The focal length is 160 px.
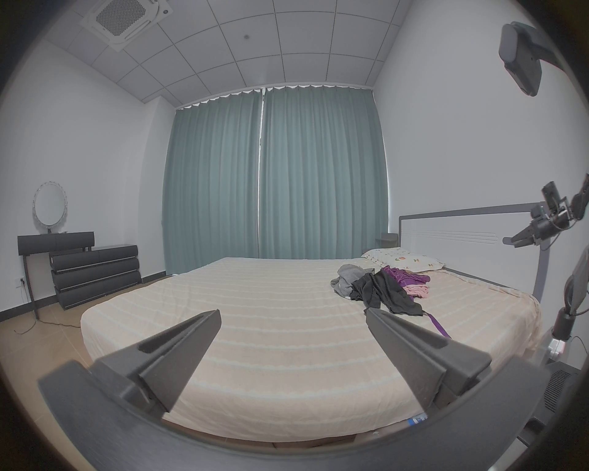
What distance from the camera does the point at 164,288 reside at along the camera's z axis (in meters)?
0.71

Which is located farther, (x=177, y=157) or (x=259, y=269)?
(x=177, y=157)

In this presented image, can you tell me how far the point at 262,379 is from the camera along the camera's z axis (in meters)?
0.28

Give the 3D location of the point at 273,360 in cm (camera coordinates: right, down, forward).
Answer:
(-5.2, 31.9, 33.8)

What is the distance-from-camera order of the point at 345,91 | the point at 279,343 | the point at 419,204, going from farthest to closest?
the point at 345,91
the point at 419,204
the point at 279,343

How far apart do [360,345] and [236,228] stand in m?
1.94

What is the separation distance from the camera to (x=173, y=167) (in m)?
2.03

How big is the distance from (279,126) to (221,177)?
1069 millimetres

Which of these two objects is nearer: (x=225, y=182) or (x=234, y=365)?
(x=234, y=365)

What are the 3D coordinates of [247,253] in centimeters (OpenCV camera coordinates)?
(-60.9, 24.5, 202.9)

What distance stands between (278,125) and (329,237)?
167.3 cm

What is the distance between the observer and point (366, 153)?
6.143 ft

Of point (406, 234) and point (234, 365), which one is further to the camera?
point (406, 234)

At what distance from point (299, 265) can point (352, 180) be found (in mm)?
1294

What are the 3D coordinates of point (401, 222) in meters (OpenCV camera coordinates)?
(1.196, -0.143, 1.562)

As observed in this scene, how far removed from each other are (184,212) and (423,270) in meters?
2.85

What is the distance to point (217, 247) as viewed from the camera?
6.734ft

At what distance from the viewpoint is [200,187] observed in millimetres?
2020

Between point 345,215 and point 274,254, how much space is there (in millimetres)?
1035

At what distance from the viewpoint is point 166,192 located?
6.713 feet

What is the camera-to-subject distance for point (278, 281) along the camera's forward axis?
961 mm

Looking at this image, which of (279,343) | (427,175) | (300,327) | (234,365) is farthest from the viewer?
(427,175)

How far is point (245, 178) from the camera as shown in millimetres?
1976
